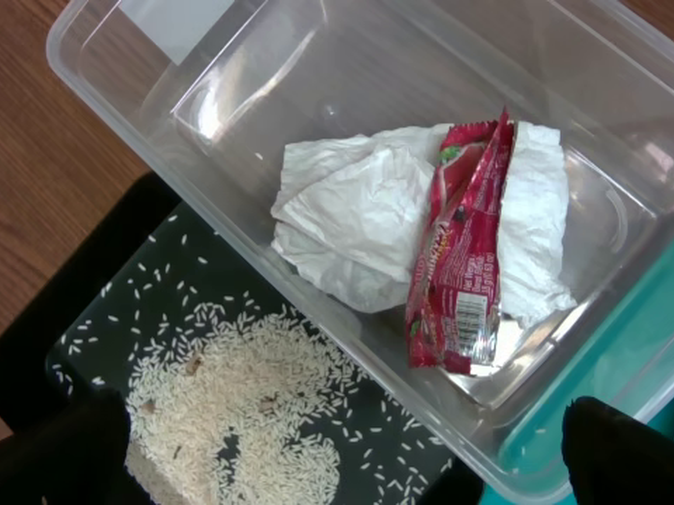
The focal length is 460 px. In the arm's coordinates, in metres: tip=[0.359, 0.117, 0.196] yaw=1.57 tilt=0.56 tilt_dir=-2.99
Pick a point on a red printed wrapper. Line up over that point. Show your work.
Red printed wrapper: pixel (454, 289)
Where the gripper would land: (369, 356)
Error right in the image ≈ 0.042 m
Error up in the image ≈ 0.030 m
Image right, in the arm's axes = (cos(yaw), sin(yaw)) = (cos(1.57), sin(1.57)) = (0.001, 1.000)
Image up, in the arm's axes = (-sin(yaw), cos(yaw)) = (-1.000, 0.001)
Move = error right × image right + error up × image up = 0.042 × (0.001, 1.000) + 0.030 × (-1.000, 0.001) = (-0.030, 0.042) m
Target = tip + move = (0.359, 0.117) + (-0.030, 0.042) = (0.329, 0.159) m
Distance to move = √((-0.030)² + 0.042²) = 0.052 m
Lined up already (within 0.02 m)? 0.052 ≥ 0.02, so no
